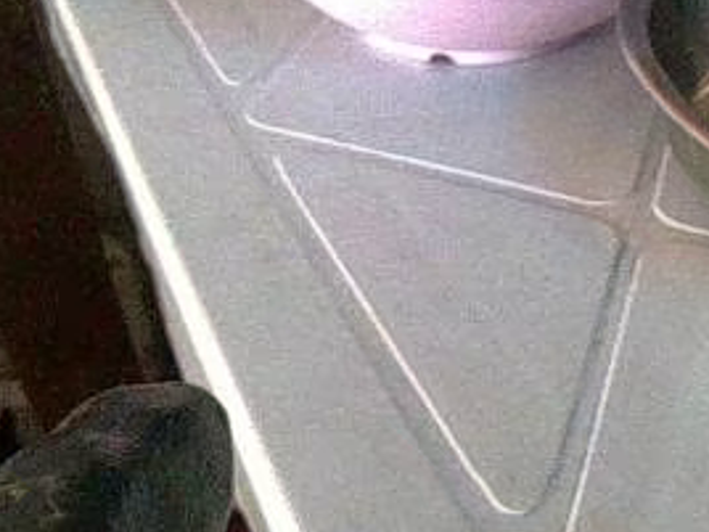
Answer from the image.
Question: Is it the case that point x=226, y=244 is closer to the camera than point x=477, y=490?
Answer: Nope.

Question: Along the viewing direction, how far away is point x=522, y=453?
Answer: Roughly 6.8 in.

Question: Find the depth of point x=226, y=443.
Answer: Roughly 4.1 in.

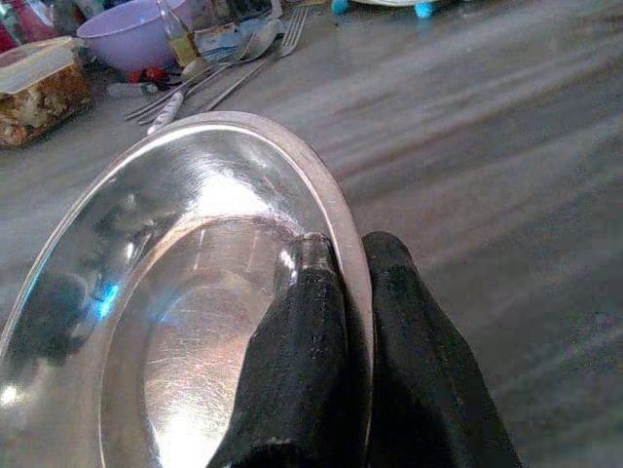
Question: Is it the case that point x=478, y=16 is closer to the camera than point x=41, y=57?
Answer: Yep.

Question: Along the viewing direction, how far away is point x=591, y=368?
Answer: Roughly 4.3 in.

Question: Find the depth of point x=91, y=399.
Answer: Roughly 6.0 in.

